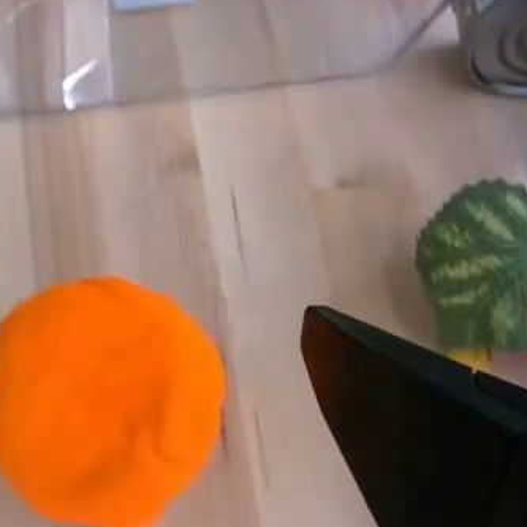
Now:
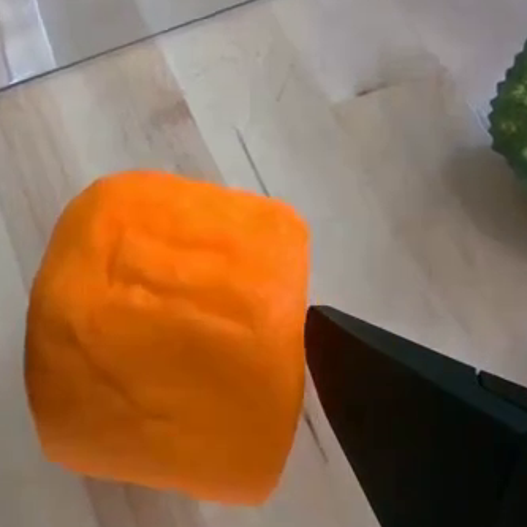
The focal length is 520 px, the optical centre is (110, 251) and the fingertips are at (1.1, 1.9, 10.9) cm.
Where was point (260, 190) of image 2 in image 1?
[235, 240]
